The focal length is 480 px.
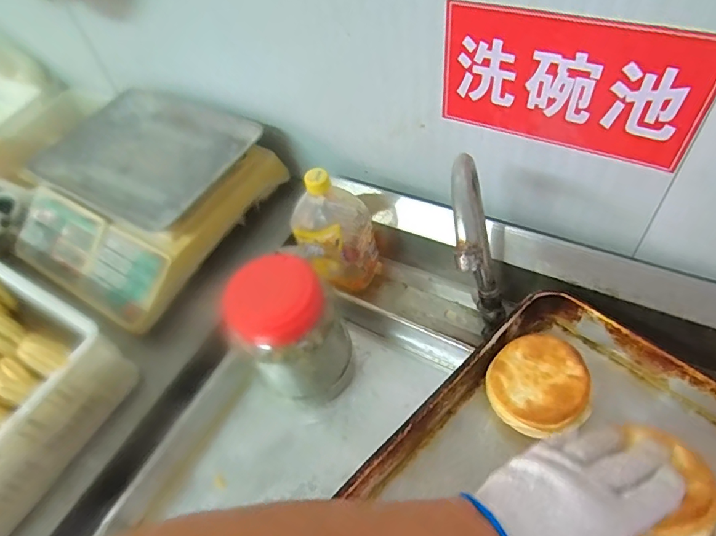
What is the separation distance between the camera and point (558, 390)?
510mm

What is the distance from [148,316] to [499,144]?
54.3 centimetres

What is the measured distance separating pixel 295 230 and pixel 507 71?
12.64 inches

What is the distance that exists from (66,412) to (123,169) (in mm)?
409

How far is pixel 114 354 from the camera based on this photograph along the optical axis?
1.970 ft

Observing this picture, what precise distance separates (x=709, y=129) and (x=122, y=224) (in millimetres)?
743

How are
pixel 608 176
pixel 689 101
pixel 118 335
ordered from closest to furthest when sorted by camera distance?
pixel 689 101 → pixel 608 176 → pixel 118 335

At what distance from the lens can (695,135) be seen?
0.466 meters

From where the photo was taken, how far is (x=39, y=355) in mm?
601

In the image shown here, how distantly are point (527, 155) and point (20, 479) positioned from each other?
0.720 metres

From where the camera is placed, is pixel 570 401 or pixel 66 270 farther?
pixel 66 270

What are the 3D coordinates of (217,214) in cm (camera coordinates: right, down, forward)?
(-21.9, -8.2, 74.0)

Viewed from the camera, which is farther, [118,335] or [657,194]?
[118,335]

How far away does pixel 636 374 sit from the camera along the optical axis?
1.825 feet

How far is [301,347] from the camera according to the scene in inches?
20.65

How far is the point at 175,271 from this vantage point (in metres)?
0.706

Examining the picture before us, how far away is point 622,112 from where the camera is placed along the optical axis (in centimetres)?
48.7

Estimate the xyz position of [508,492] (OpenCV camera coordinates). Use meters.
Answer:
(0.111, 0.167, 0.358)

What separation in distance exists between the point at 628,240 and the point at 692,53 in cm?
23.7

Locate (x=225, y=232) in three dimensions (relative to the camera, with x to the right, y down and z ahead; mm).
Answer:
(-213, -56, 764)

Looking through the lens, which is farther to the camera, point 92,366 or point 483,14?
point 92,366

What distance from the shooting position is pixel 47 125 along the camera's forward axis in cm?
106.3

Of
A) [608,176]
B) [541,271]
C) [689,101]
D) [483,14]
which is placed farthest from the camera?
[541,271]
